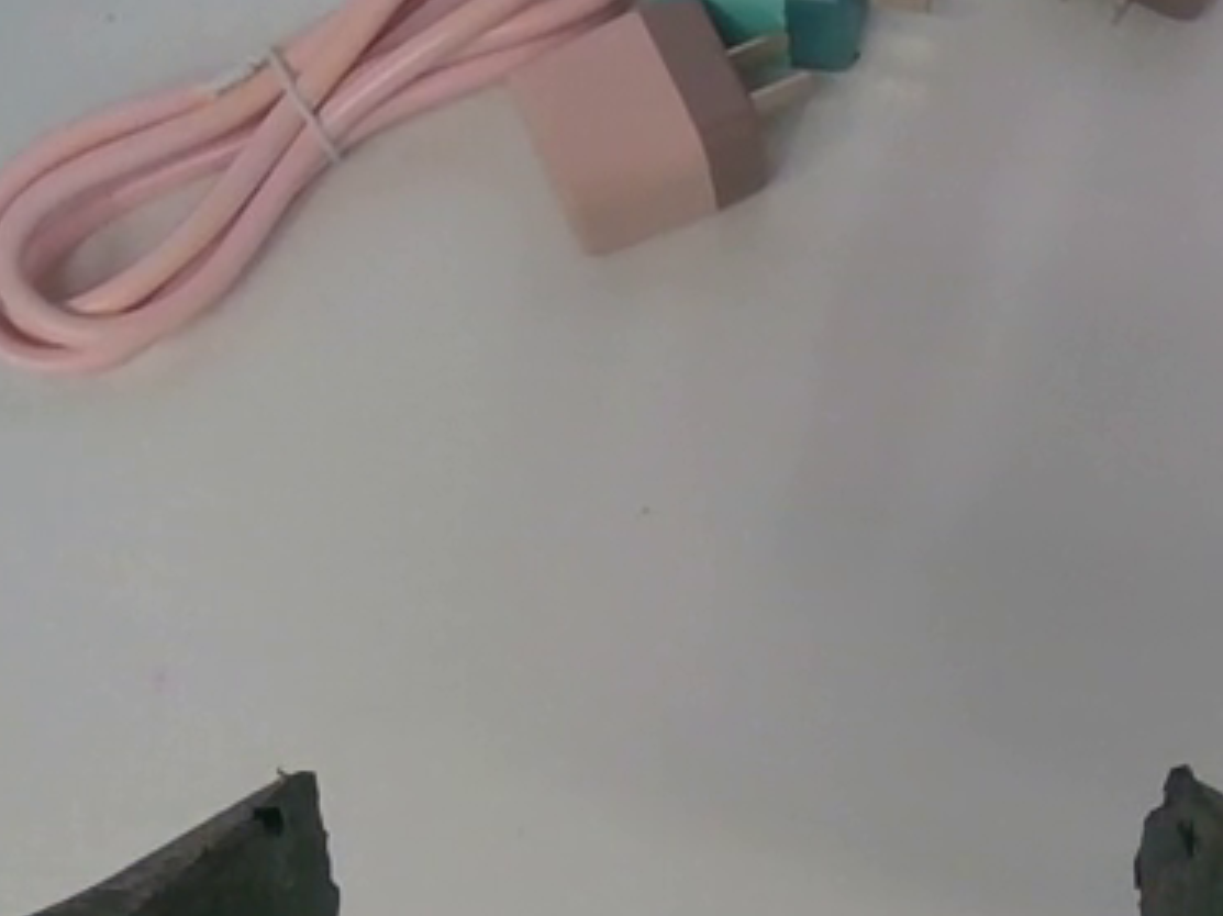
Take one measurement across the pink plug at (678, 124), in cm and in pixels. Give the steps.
Actual size ≈ 4.5 cm
Opposite edges: (624, 15), (721, 209)
Size in pixels = sqrt((721 - 624)^2 + (209 - 15)^2) = 217 px
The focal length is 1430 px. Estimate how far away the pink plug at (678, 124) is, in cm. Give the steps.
Distance = focal length * actual size / size in pixels = 1430 * 4.5 / 217 = 29.7 cm
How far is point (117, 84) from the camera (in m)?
0.341
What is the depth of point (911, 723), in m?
0.283
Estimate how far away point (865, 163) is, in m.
0.320
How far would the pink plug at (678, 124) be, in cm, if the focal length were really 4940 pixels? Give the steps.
Distance = focal length * actual size / size in pixels = 4940 * 4.5 / 217 = 102.4 cm
